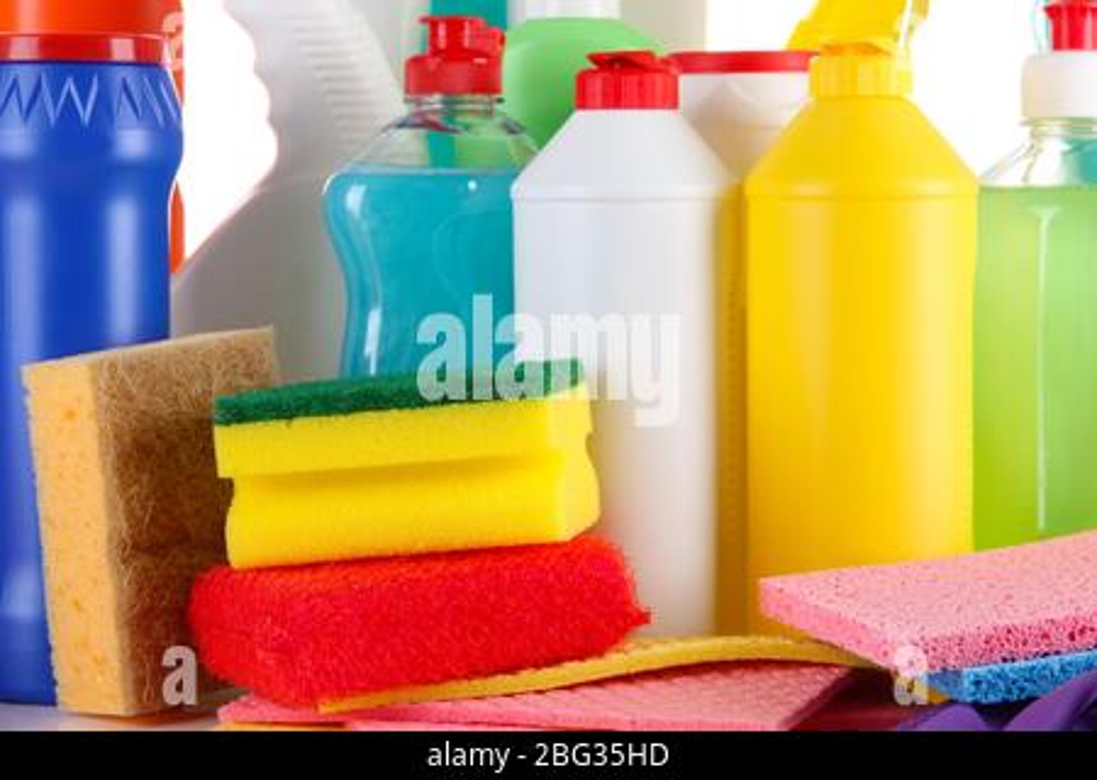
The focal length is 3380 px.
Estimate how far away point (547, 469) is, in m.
1.03
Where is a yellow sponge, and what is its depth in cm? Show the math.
Position in the image: (613, 671)
Endpoints: (320, 705), (861, 661)
Size in the image = sqrt((861 - 320)**2 + (705 - 661)**2) = 543 px
Real size ~ 16.6 cm
Depth = focal length * real size / size in the image = 3380 * 16.6 / 543 = 103.3 cm
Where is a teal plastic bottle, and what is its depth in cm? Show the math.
Position in the image: (432, 215)
Endpoints: (405, 374), (466, 18)
Size in the image = sqrt((466 - 405)**2 + (374 - 18)**2) = 361 px
Real size ~ 12.3 cm
Depth = focal length * real size / size in the image = 3380 * 12.3 / 361 = 115.2 cm
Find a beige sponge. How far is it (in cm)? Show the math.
Position in the image: (132, 508)
Endpoints: (93, 712), (166, 342)
Size in the image = sqrt((166 - 93)**2 + (712 - 342)**2) = 377 px
Real size ~ 11.8 cm
Depth = focal length * real size / size in the image = 3380 * 11.8 / 377 = 105.8 cm
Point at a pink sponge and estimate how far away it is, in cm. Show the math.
Position in the image: (613, 703)
Endpoints: (223, 717), (852, 678)
Size in the image = sqrt((852 - 223)**2 + (717 - 678)**2) = 630 px
Real size ~ 18.8 cm
Depth = focal length * real size / size in the image = 3380 * 18.8 / 630 = 100.9 cm
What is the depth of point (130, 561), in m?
1.05
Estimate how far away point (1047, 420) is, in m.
1.14
